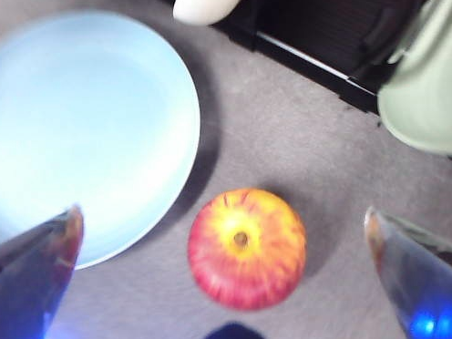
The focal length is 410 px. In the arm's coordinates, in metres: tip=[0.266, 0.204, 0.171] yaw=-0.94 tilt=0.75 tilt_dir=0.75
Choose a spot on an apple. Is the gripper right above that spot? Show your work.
Apple: at (245, 249)
Spot straight below the gripper: (243, 251)
Error right in the image: about 0.001 m
Error up in the image: about 0.000 m
Image right, in the arm's axes = (cos(yaw), sin(yaw)) = (cos(-0.94), sin(-0.94)) = (0.590, -0.808)
Image up, in the arm's axes = (-sin(yaw), cos(yaw)) = (0.808, 0.590)
Move = error right * image right + error up * image up = 0.001 * (0.590, -0.808) + 0.000 * (0.808, 0.590) = (0.001, -0.001) m
Target = tip + move = (0.266, 0.204) + (0.001, -0.001) = (0.267, 0.203) m
Length of the move = sqrt(0.001^2 + (-0.001)^2) = 0.001 m
Lined up (within 0.02 m)? 0.001 < 0.02, so yes
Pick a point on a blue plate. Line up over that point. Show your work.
Blue plate: at (65, 136)
Spot straight below the gripper: (243, 251)
Error right in the image: about -0.142 m
Error up in the image: about 0.092 m
Image right, in the arm's axes = (cos(yaw), sin(yaw)) = (cos(-0.94), sin(-0.94)) = (0.590, -0.808)
Image up, in the arm's axes = (-sin(yaw), cos(yaw)) = (0.808, 0.590)
Move = error right * image right + error up * image up = -0.142 * (0.590, -0.808) + 0.092 * (0.808, 0.590) = (-0.009, 0.169) m
Target = tip + move = (0.266, 0.204) + (-0.009, 0.169) = (0.257, 0.373) m
Length of the move = sqrt((-0.009)^2 + 0.169^2) = 0.169 m
Lined up before the move (within 0.02 m)? 0.169 >= 0.02, so no
